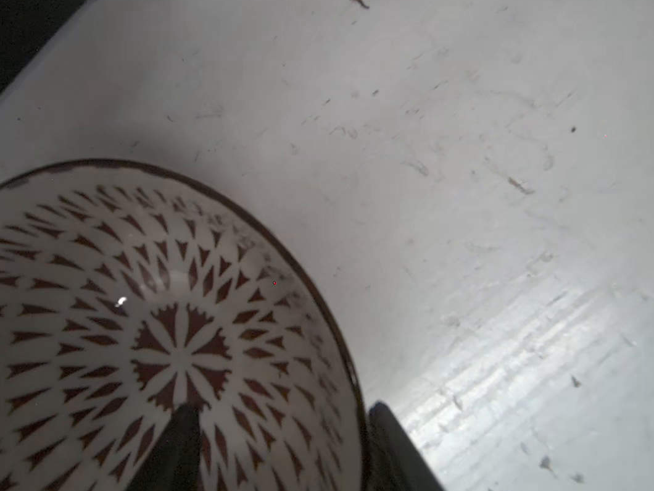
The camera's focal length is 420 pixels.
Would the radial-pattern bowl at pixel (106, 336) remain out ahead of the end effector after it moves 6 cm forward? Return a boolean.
false

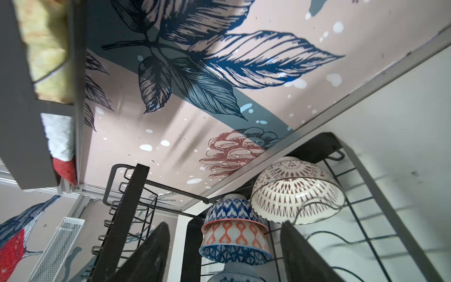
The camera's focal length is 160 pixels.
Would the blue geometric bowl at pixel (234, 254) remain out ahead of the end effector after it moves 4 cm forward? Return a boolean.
true

